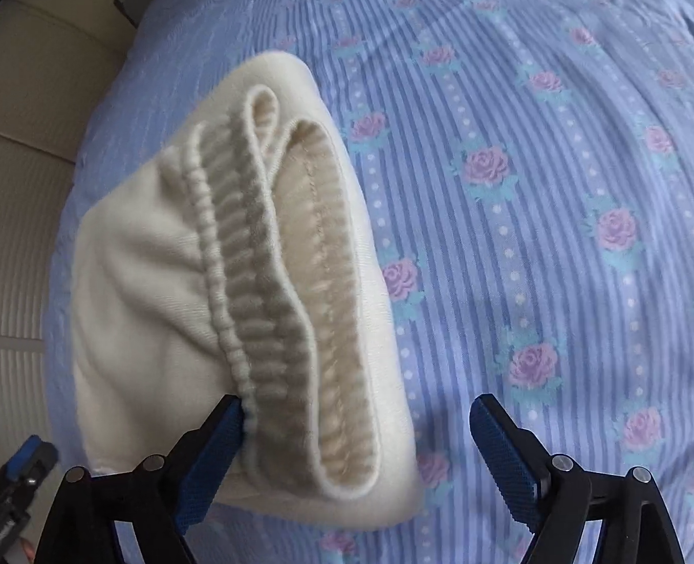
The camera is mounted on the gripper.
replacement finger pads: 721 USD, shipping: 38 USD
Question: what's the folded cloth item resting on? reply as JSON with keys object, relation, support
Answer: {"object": "folded cream garment", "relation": "on", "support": "blue striped floral fabric"}

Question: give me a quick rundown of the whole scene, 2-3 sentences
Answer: A folded cream garment with a gathered, ribbed-looking band lies on blue striped fabric printed with pink roses. Two dark gripper fingers come in from the bottom edge, the left one touching or overlapping the garment. A beige ridged surface shows along the left side.

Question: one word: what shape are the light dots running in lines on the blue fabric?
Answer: Round

Question: Nearer to camera: the waistband at (x=278, y=293), or the spot at pixel (x=432, y=338)? Tell me briefly.
Answer: The closer one is the waistband at (x=278, y=293).

Question: How far apart, point to point, are the waistband at (x=278, y=293) and the pants at (x=149, y=314) in centimeters? Round it. Tell me briefly.
Answer: About 8 centimeters.

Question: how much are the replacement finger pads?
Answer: The replacement finger pads cost 721 USD.

Question: Please report the distance between the lens and the pants at (x=149, y=314). [centimeters] Round it. Tell me briefly.
Answer: I'd say 13 centimeters.

Question: Based on this photo, what's the distance between the spot at pixel (x=432, y=338) and the spot at pixel (x=378, y=372) in centimeters? Round it. Tell me briefly.
Answer: Somewhere around 3 centimeters.

